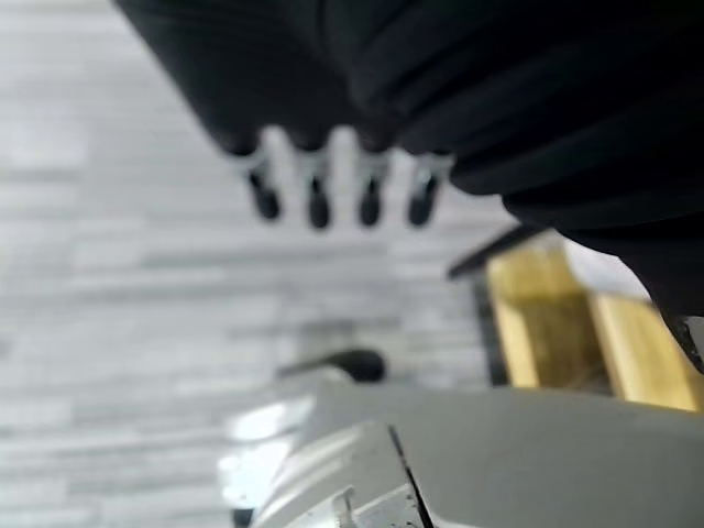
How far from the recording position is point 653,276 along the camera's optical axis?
0.103m

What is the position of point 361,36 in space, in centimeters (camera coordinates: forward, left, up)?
(6.2, 0.0, 4.5)

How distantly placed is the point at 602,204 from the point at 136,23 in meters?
0.111

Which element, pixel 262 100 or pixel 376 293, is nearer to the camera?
pixel 262 100

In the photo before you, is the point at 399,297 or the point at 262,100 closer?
the point at 262,100

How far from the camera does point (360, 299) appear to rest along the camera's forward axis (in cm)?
58.5

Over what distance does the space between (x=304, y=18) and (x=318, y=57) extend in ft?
0.036

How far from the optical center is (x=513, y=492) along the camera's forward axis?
8.5cm

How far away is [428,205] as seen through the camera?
0.159 metres

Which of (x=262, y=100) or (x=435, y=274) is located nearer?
(x=262, y=100)

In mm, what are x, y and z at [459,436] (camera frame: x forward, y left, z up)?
(116, -33, -51)

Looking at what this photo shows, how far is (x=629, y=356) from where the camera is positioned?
1.097ft

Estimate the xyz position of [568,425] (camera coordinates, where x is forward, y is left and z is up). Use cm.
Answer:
(10.2, -6.2, -4.2)

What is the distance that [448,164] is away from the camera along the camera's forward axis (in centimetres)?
12.4

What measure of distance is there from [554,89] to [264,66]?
63 mm

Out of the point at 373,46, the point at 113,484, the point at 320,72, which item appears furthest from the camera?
the point at 113,484

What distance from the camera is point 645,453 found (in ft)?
0.279

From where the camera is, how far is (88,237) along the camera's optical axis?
1.830 feet

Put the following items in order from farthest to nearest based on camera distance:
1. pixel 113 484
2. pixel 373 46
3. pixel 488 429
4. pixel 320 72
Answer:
pixel 113 484, pixel 488 429, pixel 320 72, pixel 373 46

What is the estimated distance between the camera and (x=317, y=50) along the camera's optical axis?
0.242 ft

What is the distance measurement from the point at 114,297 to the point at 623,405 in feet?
2.102

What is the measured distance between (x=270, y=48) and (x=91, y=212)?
649mm
